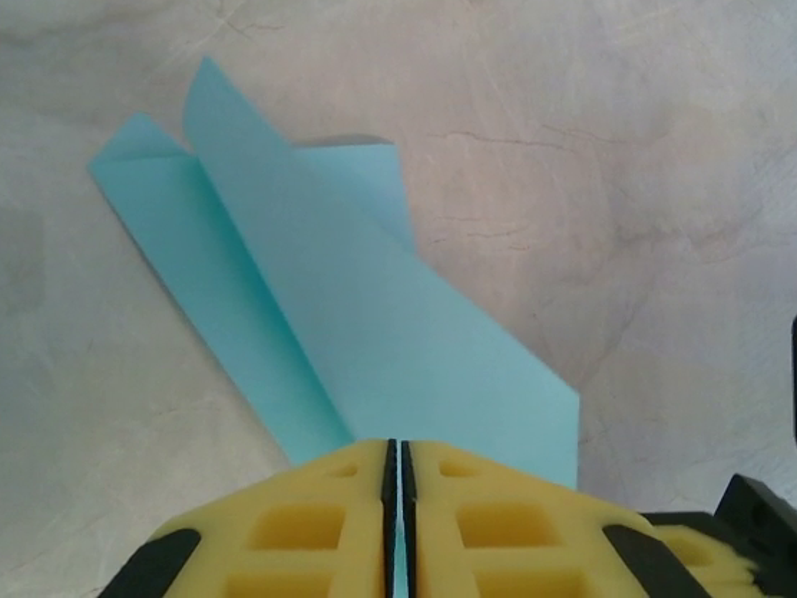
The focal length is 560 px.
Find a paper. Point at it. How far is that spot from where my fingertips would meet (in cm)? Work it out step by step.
Where the fingertips would meet: at (399, 468), depth ~ 9.3 cm
Paper: at (363, 346), depth ~ 14.6 cm
Forward = object depth - fingertip depth = 14.6 - 9.3 = 5.3 cm
Right of the fingertips ~ -0.9 cm
Down from the fingertips ~ -1.2 cm
Distance = sqrt(forward**2 + right**2 + down**2) = sqrt(5.3**2 + (-0.9)**2 + (-1.2)**2) = 5.5 cm
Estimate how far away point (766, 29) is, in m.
0.332
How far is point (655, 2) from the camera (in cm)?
25.2
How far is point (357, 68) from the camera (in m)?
0.153
